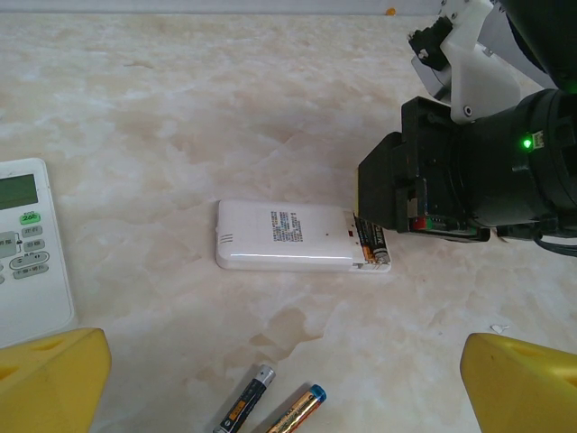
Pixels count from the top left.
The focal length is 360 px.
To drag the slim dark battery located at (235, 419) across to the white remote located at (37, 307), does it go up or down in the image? up
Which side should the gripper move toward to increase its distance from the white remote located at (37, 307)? right
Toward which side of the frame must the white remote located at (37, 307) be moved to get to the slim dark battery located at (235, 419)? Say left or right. right
